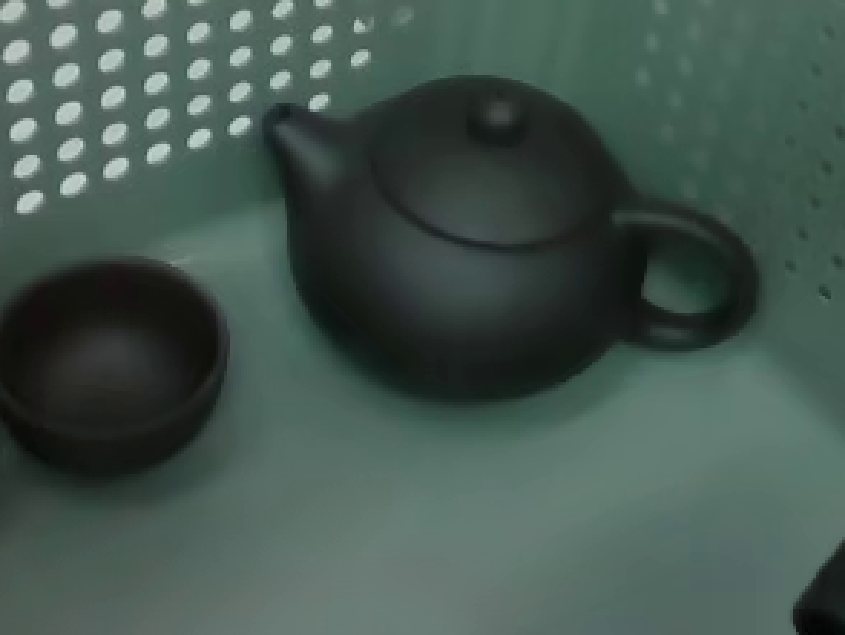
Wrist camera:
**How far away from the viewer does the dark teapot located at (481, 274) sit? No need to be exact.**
36 cm

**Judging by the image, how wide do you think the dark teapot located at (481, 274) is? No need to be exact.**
9 cm

